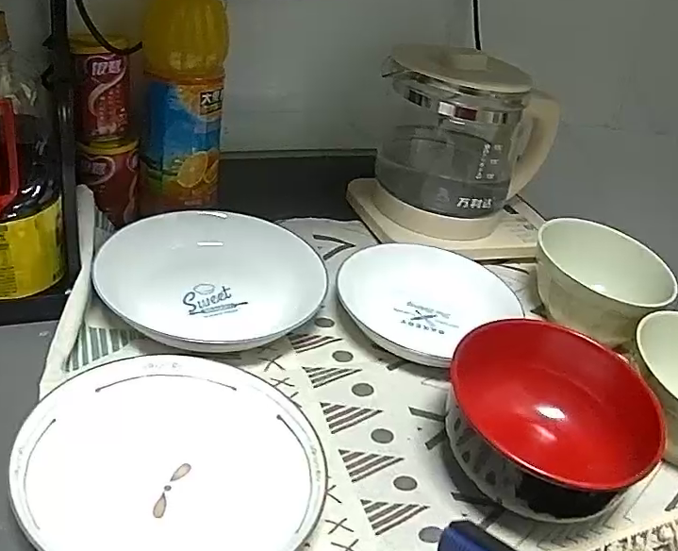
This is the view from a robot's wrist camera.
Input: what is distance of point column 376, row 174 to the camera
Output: approx. 76 cm
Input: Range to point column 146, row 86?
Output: approx. 64 cm
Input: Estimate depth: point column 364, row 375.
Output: approx. 57 cm
